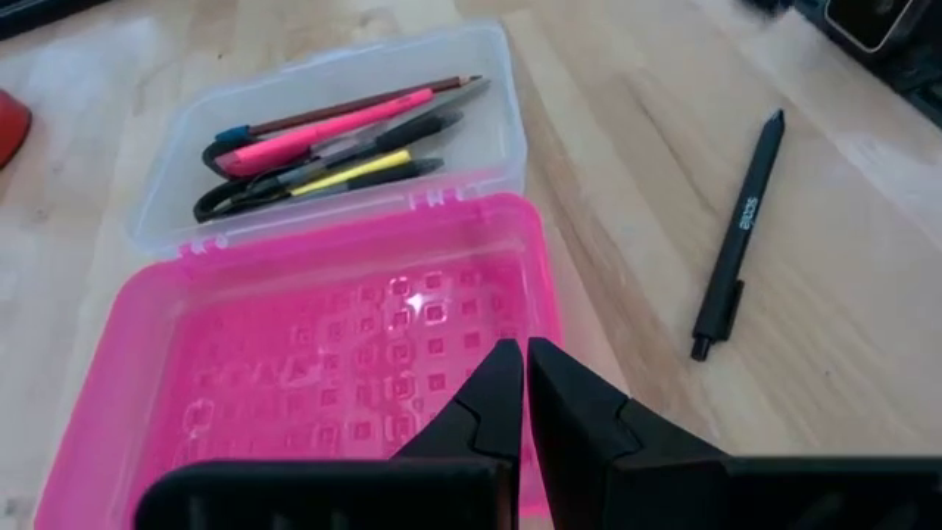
Suppose this picture is shown in a mirrored, selfie-style preview. Does the pink pen seen at (270,153) appear on the left or right side of the black pen seen at (724,289)? Format: JSON
Answer: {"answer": "right"}
Moving from the black pen seen at (724,289) to the pink pen seen at (270,153), does the horizontal pixel coordinate increase? Format: JSON
Answer: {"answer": "no"}
